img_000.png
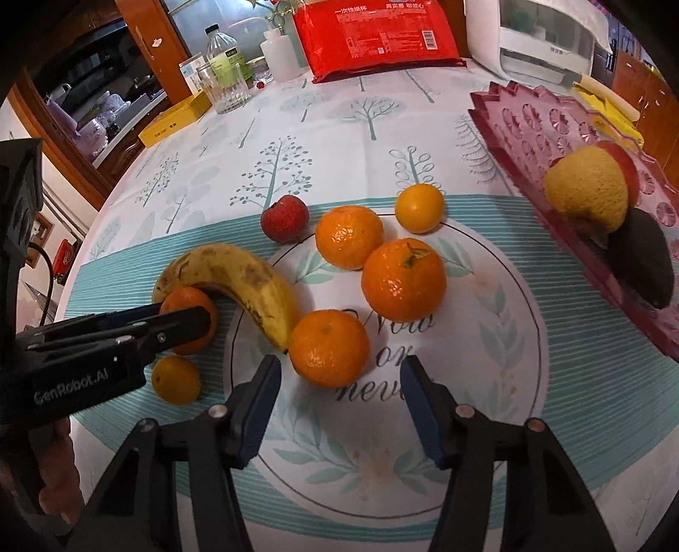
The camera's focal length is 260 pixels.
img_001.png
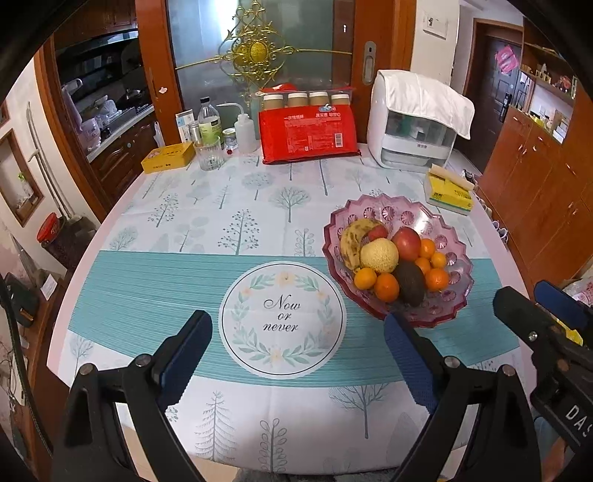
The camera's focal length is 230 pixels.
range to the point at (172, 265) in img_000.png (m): 0.164
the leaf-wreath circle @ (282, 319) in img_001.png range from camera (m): 0.345
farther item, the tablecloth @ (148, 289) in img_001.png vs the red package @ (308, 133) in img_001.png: red package
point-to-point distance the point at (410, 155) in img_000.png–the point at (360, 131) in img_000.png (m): 0.071
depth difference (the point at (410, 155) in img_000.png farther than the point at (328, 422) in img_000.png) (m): 0.078
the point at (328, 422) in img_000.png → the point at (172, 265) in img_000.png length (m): 0.154
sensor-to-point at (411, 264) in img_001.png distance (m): 0.340
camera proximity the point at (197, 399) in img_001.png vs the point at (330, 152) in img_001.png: point at (197, 399) in img_001.png
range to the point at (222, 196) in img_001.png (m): 0.535
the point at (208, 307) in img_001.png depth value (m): 0.356
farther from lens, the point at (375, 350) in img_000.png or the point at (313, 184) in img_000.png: point at (313, 184) in img_000.png
